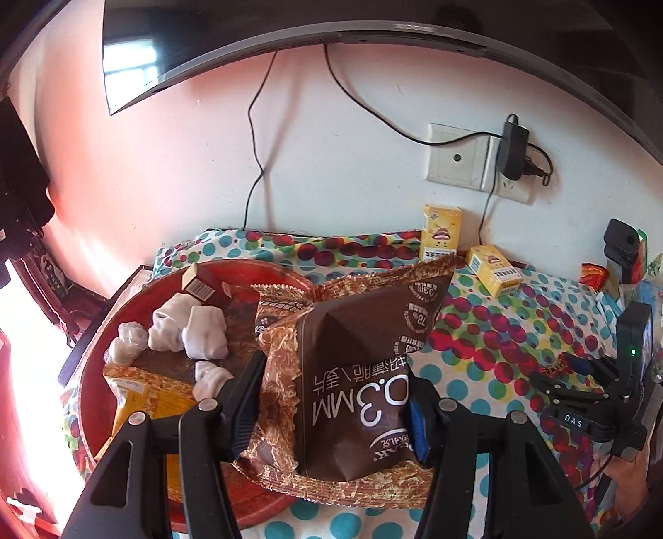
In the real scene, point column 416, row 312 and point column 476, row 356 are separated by 8.4 inches, point to point.
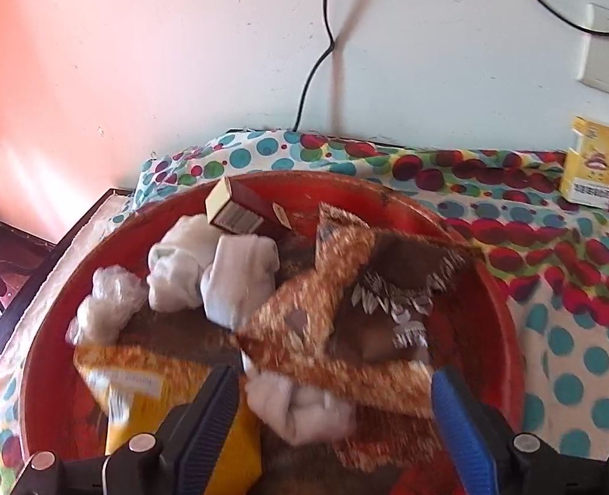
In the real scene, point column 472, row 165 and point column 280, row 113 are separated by 9.3 inches, point to point.
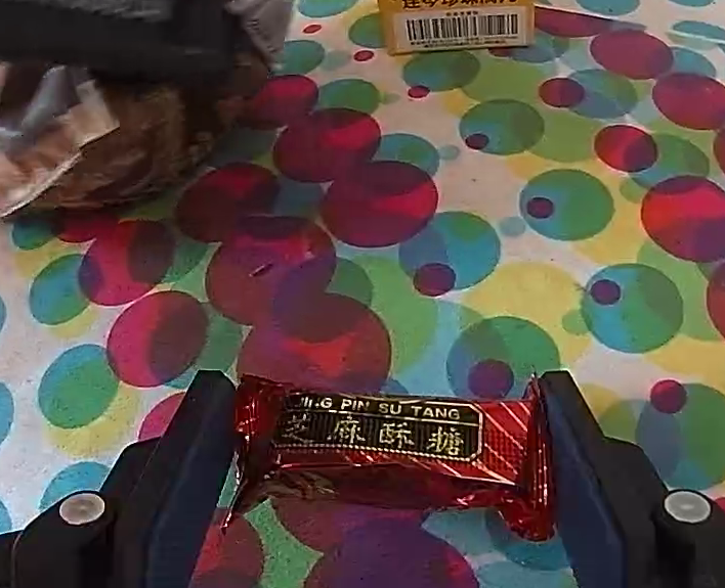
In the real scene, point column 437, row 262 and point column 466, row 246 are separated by 0.3 inches, point to point.
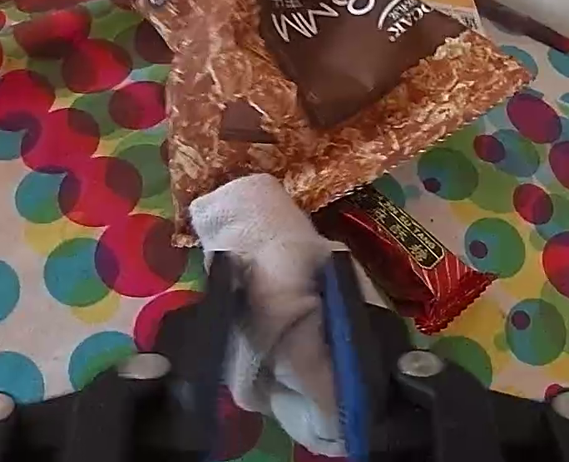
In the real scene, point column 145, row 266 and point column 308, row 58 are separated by 3.2 inches, point to point.
